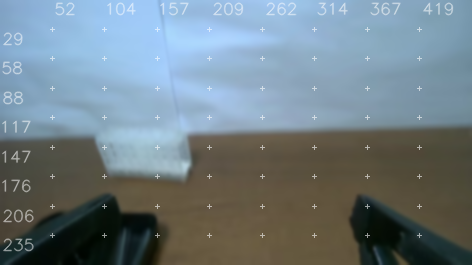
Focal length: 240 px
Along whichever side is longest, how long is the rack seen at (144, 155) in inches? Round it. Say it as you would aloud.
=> seven inches
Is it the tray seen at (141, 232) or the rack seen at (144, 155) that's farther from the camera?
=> the rack
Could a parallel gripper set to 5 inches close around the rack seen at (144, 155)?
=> yes
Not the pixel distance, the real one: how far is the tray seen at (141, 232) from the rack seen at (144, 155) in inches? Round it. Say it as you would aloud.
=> six inches
